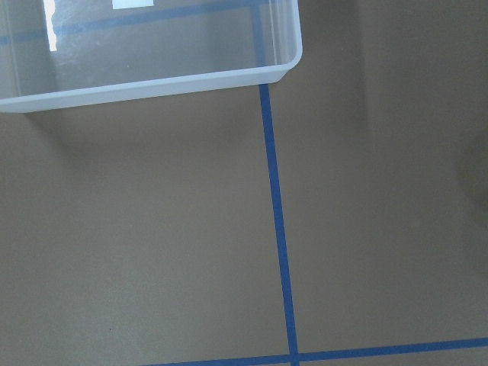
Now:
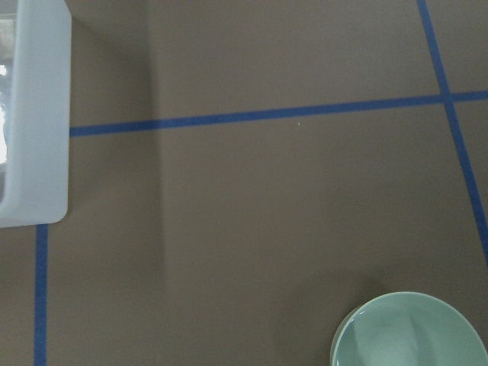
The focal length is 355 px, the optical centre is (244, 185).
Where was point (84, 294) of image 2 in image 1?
[302, 139]
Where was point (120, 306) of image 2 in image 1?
[331, 148]
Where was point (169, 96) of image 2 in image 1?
out of view
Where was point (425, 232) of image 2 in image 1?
out of view
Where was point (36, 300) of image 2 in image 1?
[266, 144]
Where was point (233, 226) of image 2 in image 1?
[424, 83]
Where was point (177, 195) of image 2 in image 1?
[375, 56]
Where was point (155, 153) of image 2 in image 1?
[355, 18]
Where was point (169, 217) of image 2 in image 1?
[368, 76]
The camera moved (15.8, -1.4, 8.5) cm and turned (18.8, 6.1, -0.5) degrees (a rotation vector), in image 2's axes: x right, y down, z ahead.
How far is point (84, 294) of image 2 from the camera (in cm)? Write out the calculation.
In image 1: (302, 139)
Lens distortion: small
With the camera's turn undone = (302, 139) rotated by (-18.8, -6.1, 0.5) degrees = (264, 257)
Parallax in x = 264 - 84 = 180 px
Pixels from centre = 264 - 244 = 20 px
Depth = (focal length * move right - pixels from centre * move ahead) / parallax = (355 * 15.8 - 20 * 8.5) / 180 = (5609 - 170) / 180 = 5439 / 180 = 30.2 cm
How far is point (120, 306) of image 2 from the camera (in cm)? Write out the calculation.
In image 1: (331, 148)
Lens distortion: small
With the camera's turn undone = (331, 148) rotated by (-18.8, -6.1, 0.5) degrees = (293, 266)
Parallax in x = 293 - 120 = 173 px
Pixels from centre = 293 - 244 = 49 px
Depth = (focal length * move right - pixels from centre * move ahead) / parallax = (355 * 15.8 - 49 * 8.5) / 173 = (5609 - 416.5) / 173 = 5192.5 / 173 = 30.0 cm
